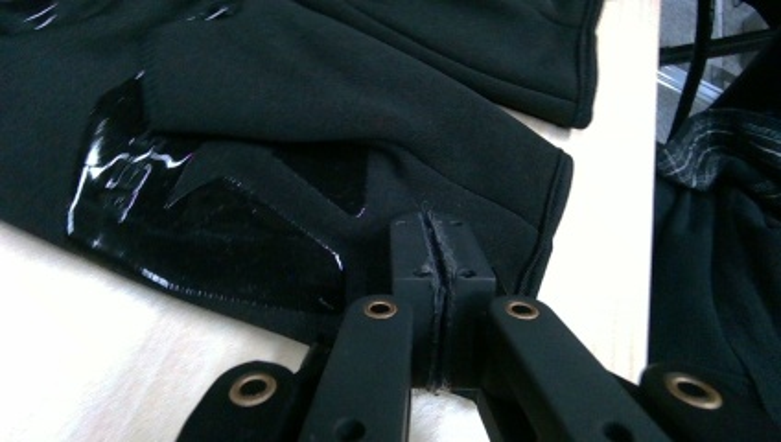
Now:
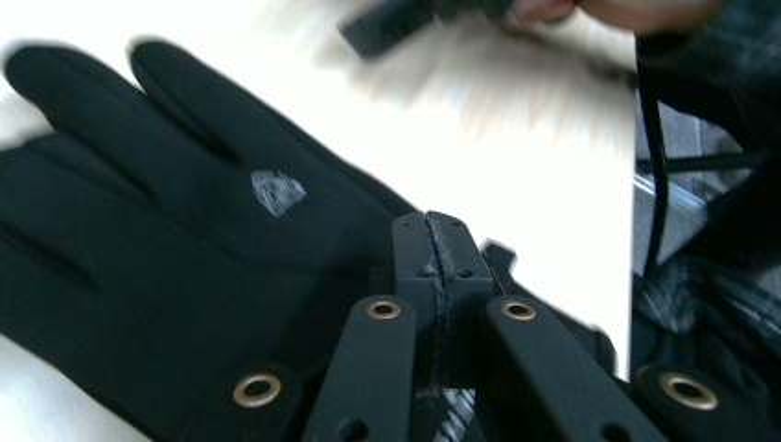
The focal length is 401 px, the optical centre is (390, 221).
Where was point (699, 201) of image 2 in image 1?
[716, 90]
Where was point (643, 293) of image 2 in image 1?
[665, 151]
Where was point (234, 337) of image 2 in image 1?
[219, 168]
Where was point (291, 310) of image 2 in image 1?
[280, 140]
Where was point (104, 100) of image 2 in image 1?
out of view
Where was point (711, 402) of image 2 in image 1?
on the gripper
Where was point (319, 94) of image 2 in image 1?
out of view
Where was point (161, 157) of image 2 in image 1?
out of view
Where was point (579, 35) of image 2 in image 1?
out of view
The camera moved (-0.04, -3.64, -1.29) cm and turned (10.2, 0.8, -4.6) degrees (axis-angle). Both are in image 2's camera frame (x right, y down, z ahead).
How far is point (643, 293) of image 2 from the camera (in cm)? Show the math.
Match in image 1: (665, 151)
Lens distortion: small
Corrected for the turn = (665, 151) rotated by (-10.2, -0.8, 4.6) degrees = (656, 245)
Disparity in y = 245 − 293 = -48 px
Pixels from centre = 245 − 221 = 24 px
Depth = (focal length × move down − pixels from centre × move ahead) / disparity = (401 × (-3.64) − 24 × (-1.29)) / (-48) = (-1459.64 − (-30.96)) / (-48) = -1428.68 / (-48) = 29.8 cm
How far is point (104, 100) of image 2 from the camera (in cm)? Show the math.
Match in image 1: out of view, so can't triangulate
Estimated depth ≈ 14.5 cm
